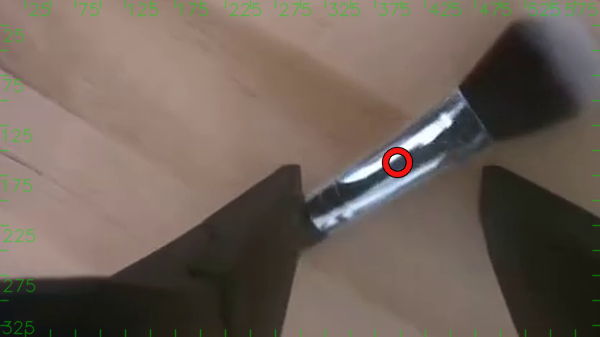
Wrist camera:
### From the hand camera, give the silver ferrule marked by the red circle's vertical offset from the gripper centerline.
up 0.9 centimetres

